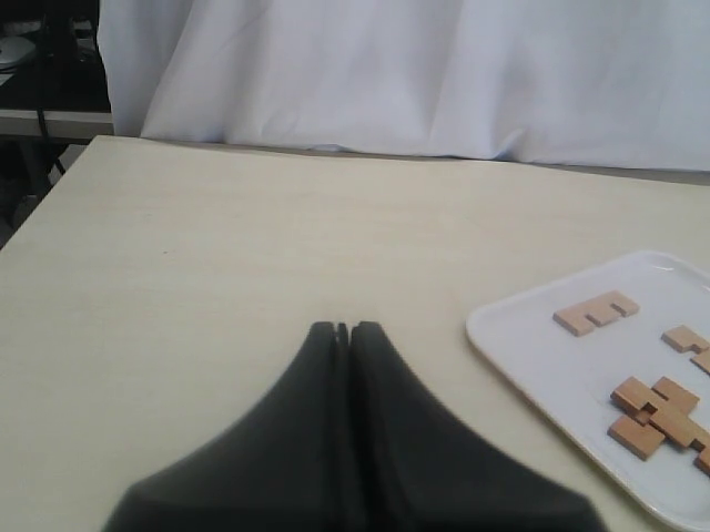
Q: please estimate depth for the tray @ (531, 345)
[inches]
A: 15.8 inches
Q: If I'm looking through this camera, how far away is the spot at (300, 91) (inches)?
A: 24.9 inches
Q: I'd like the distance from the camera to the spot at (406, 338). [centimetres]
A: 40.1 centimetres
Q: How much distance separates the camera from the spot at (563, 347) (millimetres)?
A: 404 millimetres
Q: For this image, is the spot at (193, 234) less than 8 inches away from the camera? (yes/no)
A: No
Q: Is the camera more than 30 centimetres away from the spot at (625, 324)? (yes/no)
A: Yes
